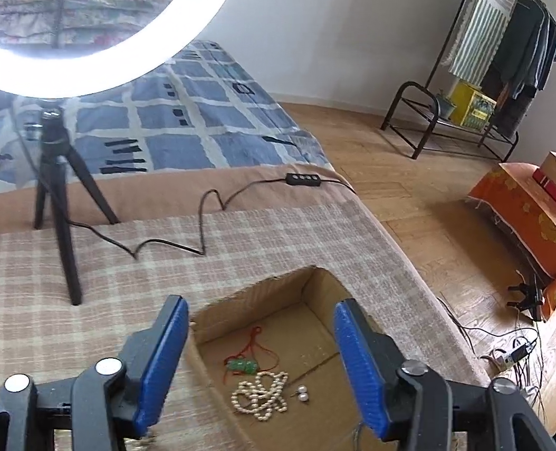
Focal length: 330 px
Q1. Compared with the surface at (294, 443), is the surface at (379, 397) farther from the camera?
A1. No

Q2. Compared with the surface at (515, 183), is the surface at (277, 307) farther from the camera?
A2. No

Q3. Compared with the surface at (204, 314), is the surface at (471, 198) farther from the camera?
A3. Yes

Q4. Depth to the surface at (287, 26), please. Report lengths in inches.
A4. 56.5 inches

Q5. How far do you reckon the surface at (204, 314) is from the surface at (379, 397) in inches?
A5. 9.0 inches

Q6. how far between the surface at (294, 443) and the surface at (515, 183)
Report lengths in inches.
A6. 62.7 inches

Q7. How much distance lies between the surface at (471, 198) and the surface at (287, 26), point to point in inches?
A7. 51.7 inches

